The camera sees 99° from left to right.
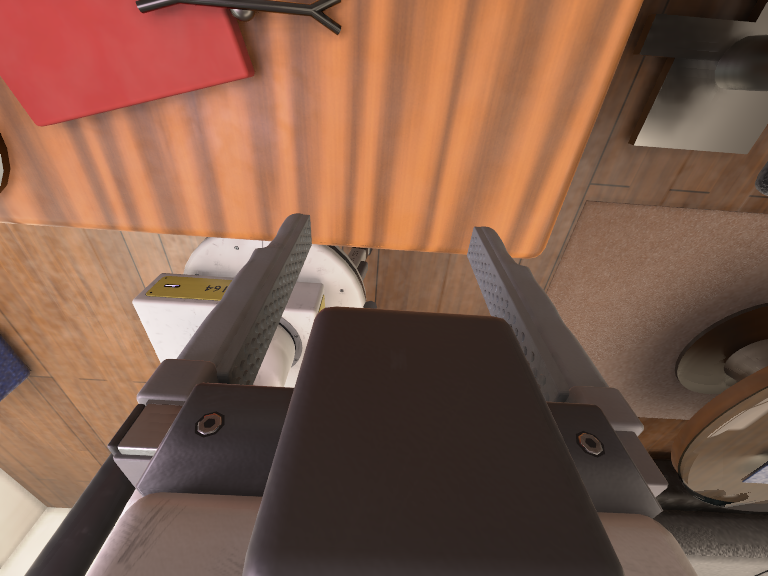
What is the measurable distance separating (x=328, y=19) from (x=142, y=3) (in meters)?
0.140

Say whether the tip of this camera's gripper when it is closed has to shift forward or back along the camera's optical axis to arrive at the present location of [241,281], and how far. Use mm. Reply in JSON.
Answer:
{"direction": "back", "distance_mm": 58}

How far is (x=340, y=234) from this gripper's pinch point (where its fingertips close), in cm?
24.0

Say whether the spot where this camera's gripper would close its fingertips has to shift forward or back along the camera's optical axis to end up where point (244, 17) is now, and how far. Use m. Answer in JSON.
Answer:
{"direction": "forward", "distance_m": 0.099}

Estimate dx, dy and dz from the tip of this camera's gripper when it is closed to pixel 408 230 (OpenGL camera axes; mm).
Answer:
(26, 42, -226)

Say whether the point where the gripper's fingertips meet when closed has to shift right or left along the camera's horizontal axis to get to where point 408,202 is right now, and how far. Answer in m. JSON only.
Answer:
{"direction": "right", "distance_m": 0.024}

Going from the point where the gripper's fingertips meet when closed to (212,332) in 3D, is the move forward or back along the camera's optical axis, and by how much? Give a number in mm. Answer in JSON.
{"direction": "back", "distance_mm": 78}

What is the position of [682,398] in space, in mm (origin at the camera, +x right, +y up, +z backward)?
(1595, -590, -1742)

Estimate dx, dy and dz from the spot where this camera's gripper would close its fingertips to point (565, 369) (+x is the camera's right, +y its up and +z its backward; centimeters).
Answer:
(4.4, -4.8, 8.0)

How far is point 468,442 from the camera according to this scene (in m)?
0.034

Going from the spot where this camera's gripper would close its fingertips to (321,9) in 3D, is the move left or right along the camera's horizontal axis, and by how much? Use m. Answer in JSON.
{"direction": "left", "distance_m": 0.055}

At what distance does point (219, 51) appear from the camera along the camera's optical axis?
27.7cm

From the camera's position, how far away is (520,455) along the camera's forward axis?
3.3cm

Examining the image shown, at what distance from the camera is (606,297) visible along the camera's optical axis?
1.369 meters

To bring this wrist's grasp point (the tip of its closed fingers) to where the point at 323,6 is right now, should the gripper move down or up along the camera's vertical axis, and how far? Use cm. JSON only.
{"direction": "up", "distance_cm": 20.3}

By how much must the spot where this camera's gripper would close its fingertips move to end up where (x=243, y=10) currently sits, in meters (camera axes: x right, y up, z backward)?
(-0.116, 0.196, -0.095)

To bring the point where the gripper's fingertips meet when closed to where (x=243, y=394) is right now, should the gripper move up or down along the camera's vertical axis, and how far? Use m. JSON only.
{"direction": "down", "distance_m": 0.047}

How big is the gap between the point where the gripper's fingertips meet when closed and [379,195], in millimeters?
216
